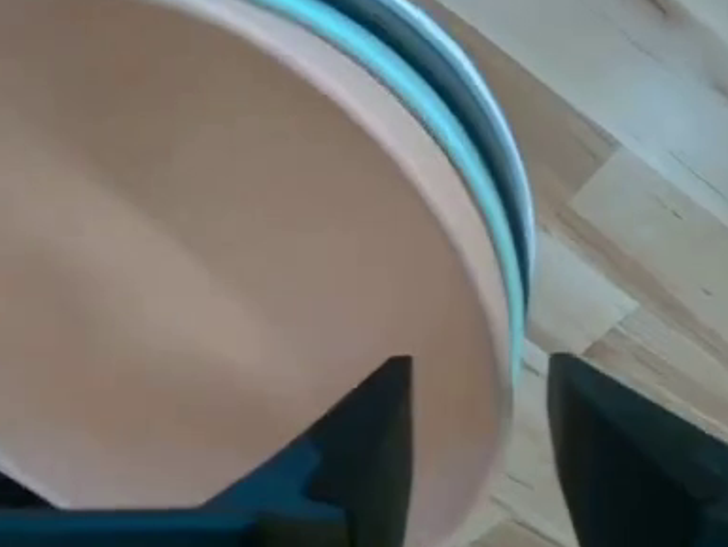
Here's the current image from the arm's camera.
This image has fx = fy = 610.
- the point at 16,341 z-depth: 17.5 cm.
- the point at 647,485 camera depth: 6.5 cm.
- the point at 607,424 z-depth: 7.5 cm.
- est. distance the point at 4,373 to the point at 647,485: 16.7 cm.
